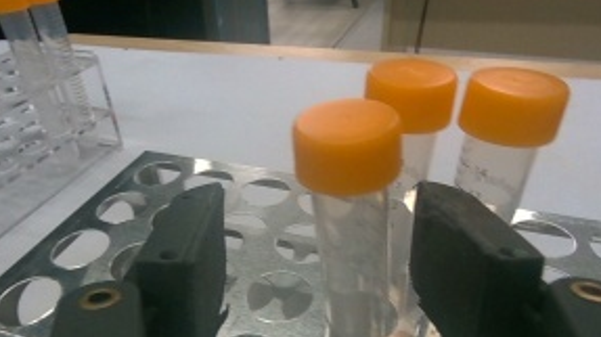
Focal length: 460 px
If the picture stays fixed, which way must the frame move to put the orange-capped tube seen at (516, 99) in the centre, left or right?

Right.

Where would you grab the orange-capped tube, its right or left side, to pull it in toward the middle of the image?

Left.

